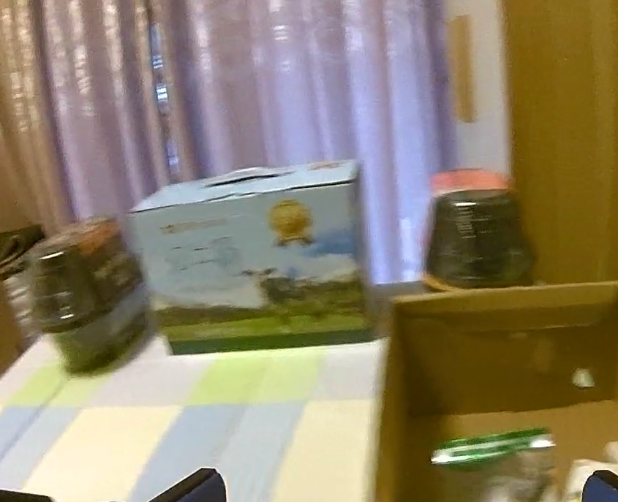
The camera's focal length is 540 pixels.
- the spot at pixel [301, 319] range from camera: 0.66m
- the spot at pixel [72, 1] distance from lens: 1.52m
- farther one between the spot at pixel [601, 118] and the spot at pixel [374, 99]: the spot at pixel [374, 99]
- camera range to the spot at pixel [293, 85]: 1.54m
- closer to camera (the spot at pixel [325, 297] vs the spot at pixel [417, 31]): the spot at pixel [325, 297]
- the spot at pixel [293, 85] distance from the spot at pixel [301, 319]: 1.04m
